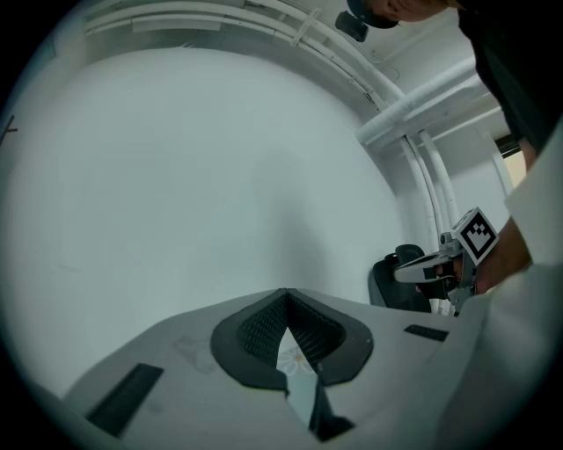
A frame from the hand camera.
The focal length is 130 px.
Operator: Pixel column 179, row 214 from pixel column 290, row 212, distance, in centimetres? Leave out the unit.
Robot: 33.3
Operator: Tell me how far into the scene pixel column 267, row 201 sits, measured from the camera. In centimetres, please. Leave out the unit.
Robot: 41.7
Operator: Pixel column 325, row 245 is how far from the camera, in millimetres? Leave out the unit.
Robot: 494
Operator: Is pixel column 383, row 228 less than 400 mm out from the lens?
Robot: No.
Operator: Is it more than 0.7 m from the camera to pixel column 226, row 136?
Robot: No.
